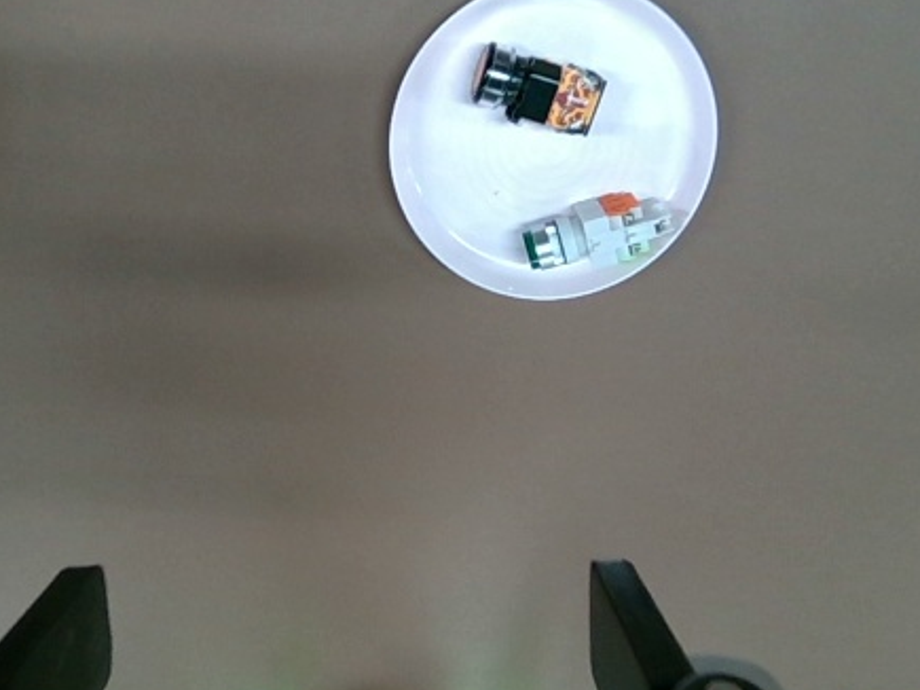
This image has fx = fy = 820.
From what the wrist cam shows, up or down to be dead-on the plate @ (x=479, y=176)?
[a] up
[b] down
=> a
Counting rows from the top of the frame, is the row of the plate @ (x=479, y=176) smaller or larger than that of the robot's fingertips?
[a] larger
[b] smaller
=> b
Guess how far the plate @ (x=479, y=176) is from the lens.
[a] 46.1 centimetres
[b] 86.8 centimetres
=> a
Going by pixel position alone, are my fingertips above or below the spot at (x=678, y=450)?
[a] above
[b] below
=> b
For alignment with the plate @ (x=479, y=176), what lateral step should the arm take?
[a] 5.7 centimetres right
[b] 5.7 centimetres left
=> a
